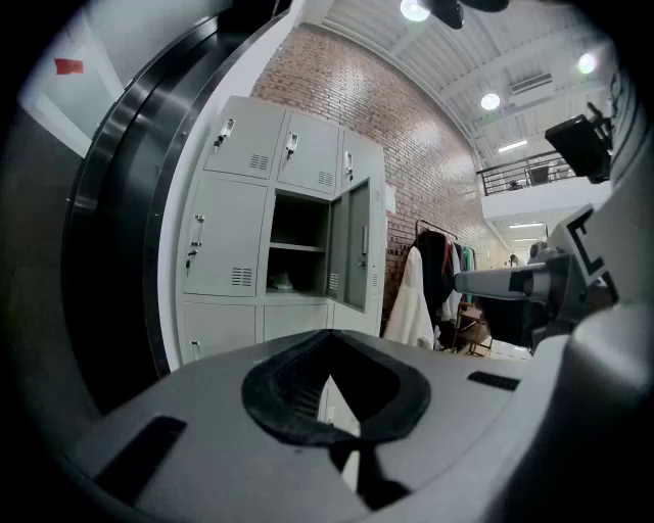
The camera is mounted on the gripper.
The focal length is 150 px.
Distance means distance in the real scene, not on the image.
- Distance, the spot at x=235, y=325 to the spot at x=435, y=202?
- 2512 mm.
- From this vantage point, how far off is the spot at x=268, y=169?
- 537 mm.
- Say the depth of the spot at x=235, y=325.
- 480 mm.
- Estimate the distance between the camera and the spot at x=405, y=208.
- 1503 mm.
